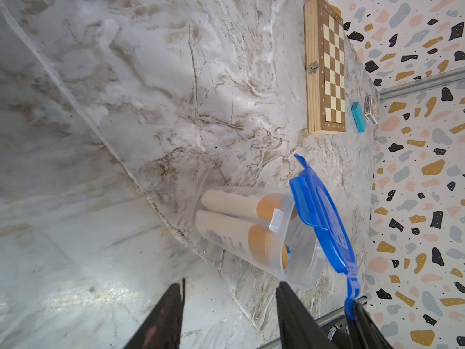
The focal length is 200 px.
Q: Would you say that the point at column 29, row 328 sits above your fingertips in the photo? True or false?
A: False.
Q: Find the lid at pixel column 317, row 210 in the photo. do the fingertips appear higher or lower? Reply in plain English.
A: In the photo, the fingertips appear lower than the lid at pixel column 317, row 210.
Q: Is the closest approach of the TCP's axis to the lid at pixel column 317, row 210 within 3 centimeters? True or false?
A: false
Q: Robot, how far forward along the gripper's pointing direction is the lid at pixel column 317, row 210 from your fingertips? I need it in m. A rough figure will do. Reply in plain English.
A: Ignoring sideways offset, the lid at pixel column 317, row 210 is ahead of the fingertips along the gripper's axis by 0.06 meters.
